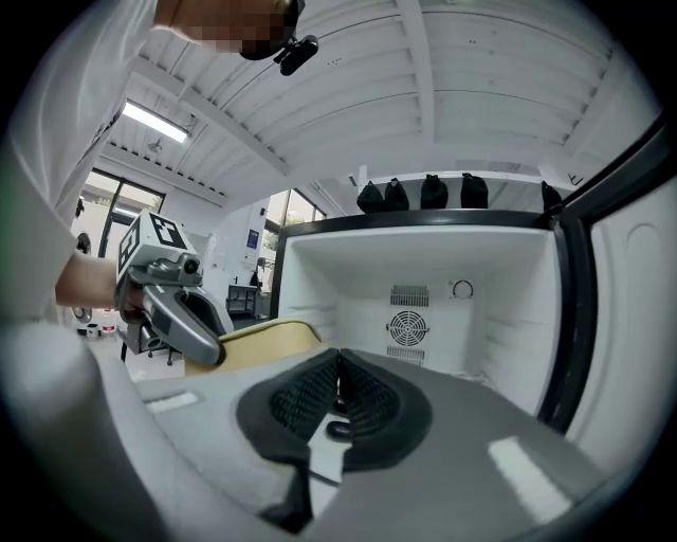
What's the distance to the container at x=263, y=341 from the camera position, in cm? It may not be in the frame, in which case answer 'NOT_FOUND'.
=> The container at x=263, y=341 sits about 12 cm away.
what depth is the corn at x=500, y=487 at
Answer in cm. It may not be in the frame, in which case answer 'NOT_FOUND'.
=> NOT_FOUND
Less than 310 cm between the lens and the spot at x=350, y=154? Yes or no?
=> yes
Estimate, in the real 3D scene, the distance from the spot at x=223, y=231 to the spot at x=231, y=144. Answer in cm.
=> Roughly 186 cm in a straight line.
